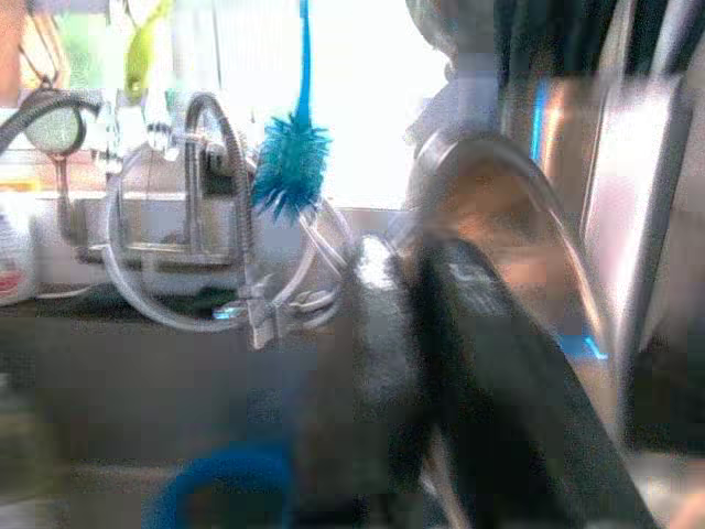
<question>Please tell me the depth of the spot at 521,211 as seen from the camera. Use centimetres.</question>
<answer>Looks like 16.4cm.</answer>
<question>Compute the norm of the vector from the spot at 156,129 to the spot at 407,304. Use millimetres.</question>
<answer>About 518mm.</answer>
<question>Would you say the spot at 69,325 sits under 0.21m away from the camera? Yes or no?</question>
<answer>no</answer>
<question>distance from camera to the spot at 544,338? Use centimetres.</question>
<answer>Estimated at 6.4cm.</answer>
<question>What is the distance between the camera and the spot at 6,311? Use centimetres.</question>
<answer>53.9cm from the camera.</answer>
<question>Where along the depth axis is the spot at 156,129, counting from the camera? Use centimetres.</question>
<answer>The camera is 50.7cm from the spot at 156,129.</answer>
